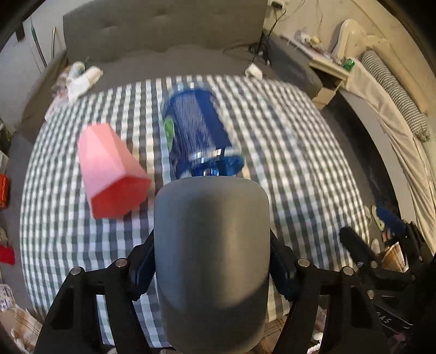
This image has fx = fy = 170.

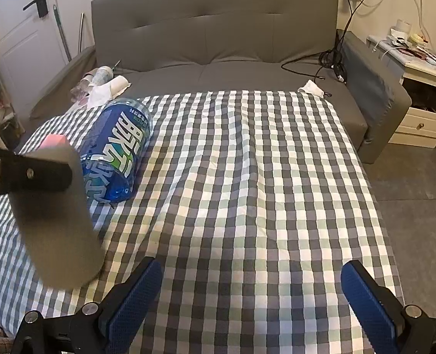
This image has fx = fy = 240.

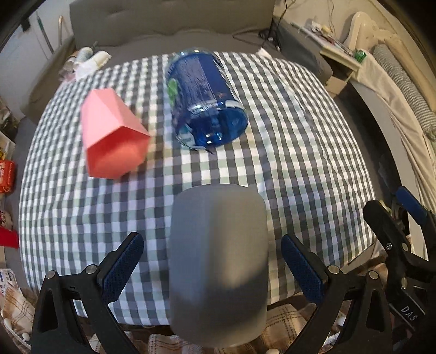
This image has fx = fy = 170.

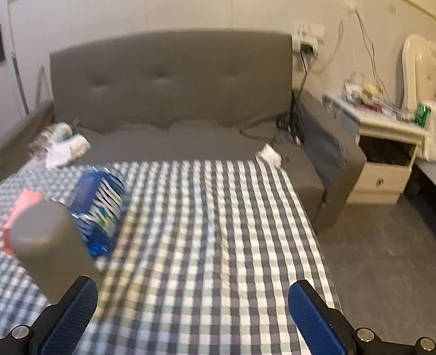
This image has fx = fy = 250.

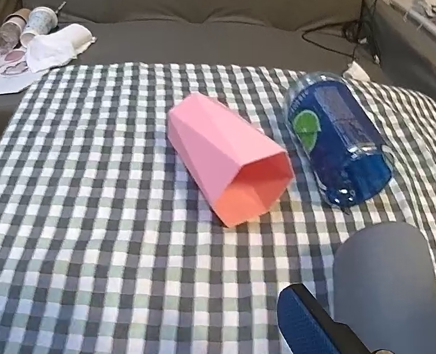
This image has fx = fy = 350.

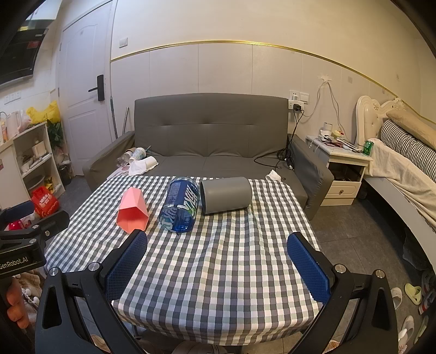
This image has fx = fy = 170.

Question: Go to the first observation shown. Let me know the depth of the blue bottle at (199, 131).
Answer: ~5.4 inches

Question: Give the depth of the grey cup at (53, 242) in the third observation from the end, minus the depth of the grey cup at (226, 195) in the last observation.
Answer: -6.7 inches

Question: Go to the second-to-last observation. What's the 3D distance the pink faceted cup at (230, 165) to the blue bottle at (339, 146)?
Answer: ~3.6 inches

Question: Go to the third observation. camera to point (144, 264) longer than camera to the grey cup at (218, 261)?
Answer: Yes

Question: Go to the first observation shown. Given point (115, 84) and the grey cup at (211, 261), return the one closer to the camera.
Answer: The grey cup at (211, 261)

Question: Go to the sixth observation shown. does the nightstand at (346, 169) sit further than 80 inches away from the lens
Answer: No

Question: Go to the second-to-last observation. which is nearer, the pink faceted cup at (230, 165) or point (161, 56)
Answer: The pink faceted cup at (230, 165)

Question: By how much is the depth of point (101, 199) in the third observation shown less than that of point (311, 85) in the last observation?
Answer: 34.0 inches

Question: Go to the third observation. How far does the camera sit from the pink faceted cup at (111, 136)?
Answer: ~4.4 inches

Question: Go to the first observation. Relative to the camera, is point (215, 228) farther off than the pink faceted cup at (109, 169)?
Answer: No

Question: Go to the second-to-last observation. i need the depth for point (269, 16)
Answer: ~41.2 inches

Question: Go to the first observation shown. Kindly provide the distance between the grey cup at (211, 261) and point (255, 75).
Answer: ~30.3 inches

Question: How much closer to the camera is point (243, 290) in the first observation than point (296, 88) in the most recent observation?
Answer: 38.6 inches

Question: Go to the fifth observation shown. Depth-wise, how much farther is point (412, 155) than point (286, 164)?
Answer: ~4.4 inches

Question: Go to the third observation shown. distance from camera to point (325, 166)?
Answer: ~7.2 inches

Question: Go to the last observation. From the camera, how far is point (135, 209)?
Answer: ~11.2 inches

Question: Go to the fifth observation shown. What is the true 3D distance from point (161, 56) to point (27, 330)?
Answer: ~30.6 inches

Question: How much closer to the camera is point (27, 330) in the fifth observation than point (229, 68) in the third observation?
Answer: 2.0 inches

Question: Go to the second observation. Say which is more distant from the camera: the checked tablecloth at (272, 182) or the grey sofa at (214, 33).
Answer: The grey sofa

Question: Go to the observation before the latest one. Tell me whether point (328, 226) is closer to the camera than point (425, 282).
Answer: No

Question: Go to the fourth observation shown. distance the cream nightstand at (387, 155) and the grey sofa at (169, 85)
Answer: ~47.2 inches

